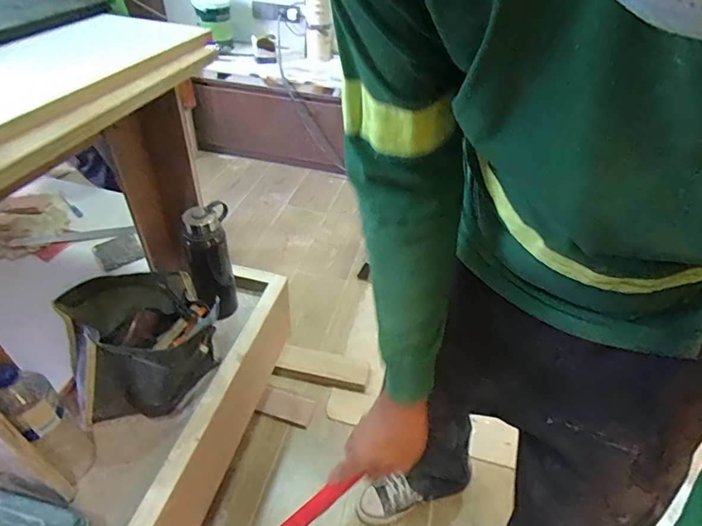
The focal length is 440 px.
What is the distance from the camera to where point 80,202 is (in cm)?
120.4

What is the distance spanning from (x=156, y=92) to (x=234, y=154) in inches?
72.84

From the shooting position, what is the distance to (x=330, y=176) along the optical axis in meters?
2.272

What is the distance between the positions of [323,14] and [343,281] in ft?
4.649

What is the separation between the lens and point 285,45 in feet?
7.651

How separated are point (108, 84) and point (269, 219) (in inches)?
54.10

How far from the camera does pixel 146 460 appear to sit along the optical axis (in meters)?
0.778

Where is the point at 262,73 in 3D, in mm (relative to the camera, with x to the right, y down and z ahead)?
(-438, -938, 2175)

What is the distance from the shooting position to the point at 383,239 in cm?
45.0

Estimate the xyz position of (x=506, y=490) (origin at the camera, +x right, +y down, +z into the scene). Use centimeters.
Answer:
(37.9, 55.2, 106.5)

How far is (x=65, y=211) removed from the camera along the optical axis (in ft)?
3.792

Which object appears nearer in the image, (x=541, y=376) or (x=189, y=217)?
(x=541, y=376)

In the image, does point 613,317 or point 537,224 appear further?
point 613,317

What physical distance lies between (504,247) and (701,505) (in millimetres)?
273

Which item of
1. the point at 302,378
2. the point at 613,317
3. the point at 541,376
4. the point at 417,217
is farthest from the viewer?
the point at 302,378

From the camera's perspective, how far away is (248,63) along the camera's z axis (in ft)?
7.309

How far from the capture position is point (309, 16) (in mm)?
2167

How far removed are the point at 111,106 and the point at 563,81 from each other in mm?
531

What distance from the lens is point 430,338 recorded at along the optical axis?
494mm

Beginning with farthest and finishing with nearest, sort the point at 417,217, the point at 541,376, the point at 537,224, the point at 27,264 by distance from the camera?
the point at 27,264 > the point at 541,376 > the point at 417,217 > the point at 537,224

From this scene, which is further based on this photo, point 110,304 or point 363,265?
point 363,265

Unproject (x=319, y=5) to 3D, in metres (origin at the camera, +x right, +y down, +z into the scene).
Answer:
(-0.155, -1.282, 2.179)
